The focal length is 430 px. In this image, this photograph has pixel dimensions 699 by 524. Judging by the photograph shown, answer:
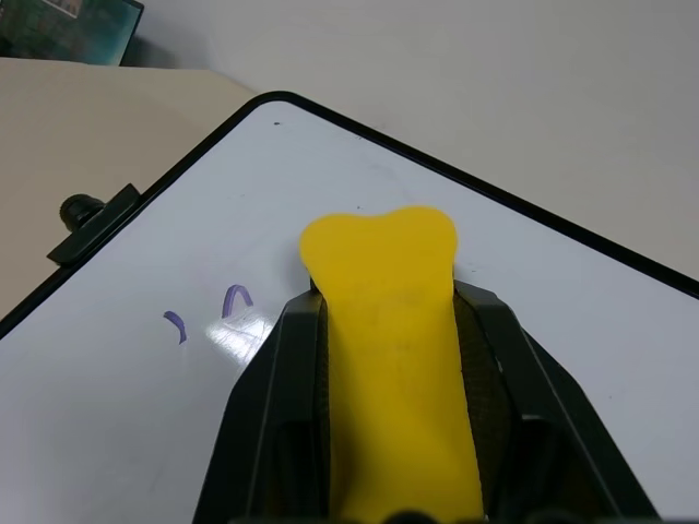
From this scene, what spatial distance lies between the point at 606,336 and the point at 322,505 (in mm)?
84

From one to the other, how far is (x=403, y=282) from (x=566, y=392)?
0.04 m

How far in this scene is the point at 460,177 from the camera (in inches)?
5.28

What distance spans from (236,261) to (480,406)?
0.263 feet

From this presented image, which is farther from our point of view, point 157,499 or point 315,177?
point 315,177

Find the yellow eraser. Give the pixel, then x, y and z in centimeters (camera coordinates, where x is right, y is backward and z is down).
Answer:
[382, 284], at (0.8, -9.5, 0.5)

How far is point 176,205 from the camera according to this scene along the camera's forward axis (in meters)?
0.14

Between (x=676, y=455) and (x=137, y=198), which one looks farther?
(x=137, y=198)

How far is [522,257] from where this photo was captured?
0.394ft

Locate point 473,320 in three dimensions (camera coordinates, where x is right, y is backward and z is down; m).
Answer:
(0.024, -0.081, 0.011)

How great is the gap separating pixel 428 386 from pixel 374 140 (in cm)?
8.8

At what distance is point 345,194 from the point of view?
5.31 inches

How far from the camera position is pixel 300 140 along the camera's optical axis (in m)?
0.15

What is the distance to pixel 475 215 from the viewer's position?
0.417ft

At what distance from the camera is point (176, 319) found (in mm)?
120

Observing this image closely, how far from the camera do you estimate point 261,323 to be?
118 mm

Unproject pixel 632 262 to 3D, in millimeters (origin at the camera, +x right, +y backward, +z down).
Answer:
(79, -117, 0)

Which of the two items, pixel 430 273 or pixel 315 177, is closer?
pixel 430 273
